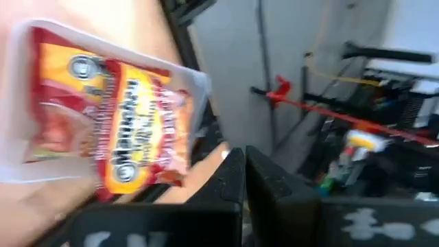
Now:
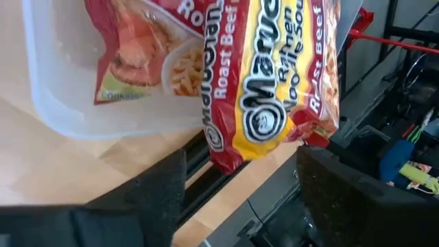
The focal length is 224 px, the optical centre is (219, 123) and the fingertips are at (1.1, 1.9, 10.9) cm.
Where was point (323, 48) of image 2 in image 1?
[172, 130]
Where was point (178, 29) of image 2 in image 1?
[85, 120]
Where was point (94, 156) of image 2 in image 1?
[22, 198]
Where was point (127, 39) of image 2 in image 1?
[52, 127]
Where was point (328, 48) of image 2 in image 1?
[177, 129]
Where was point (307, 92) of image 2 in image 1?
[157, 155]
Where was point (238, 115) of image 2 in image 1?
[108, 168]
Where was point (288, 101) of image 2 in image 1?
[142, 160]
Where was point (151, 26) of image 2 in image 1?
[68, 120]
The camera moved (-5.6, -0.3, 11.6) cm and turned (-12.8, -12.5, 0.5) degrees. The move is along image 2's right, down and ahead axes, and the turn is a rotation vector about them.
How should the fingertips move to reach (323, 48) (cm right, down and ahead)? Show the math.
In image 1: (172, 130)
Lens distortion: small
Without the rotation = (172, 130) rotated by (12.8, 12.5, -0.5) degrees = (221, 80)
Parallax in x = 221 − 323 = -102 px
Pixels from centre = 221 − 219 = 2 px
Depth = (focal length × move right − pixels from centre × move ahead) ÷ parallax = (224 × (-5.6) − 2 × 11.6) ÷ (-102) = (-1254.4 − 23.2) ÷ (-102) = -1277.6 ÷ (-102) = 12.5 cm
Right of the camera = (x − centre x) × depth ÷ focal length = (323 − 219) × 12.5 ÷ 224 = 5.8 cm
Down from the camera = (y − centre y) × depth ÷ focal length = (48 − 123) × 12.5 ÷ 224 = -4.2 cm
From the fingertips = (right, down, depth) − fingertips = (5.8, -4.2, 12.5) − (1.1, 1.9, 10.9) = (4.7, -6.1, 1.6) cm
Is that point where the fingertips would close? no
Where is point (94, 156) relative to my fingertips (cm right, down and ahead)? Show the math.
In image 1: (22, 198)
Lens distortion: small
Without the rotation = (22, 198) rotated by (12.8, 12.5, -0.5) degrees = (102, 140)
Parallax in y = 140 − 156 = -16 px
Pixels from centre = 140 − 123 = 17 px
Depth = (focal length × move down − pixels from centre × move ahead) ÷ parallax = (224 × (-0.3) − 17 × 11.6) ÷ (-16) = (-67.2 − 197.2) ÷ (-16) = -264.4 ÷ (-16) = 16.5 cm
Right of the camera = (x − centre x) × depth ÷ focal length = (94 − 219) × 16.5 ÷ 224 = -9.2 cm
Down from the camera = (y − centre y) × depth ÷ focal length = (156 − 123) × 16.5 ÷ 224 = 2.4 cm
From the fingertips = (right, down, depth) − fingertips = (-9.2, 2.4, 16.5) − (1.1, 1.9, 10.9) = (-10.3, 0.5, 5.6) cm
Is that point where the fingertips would close? no
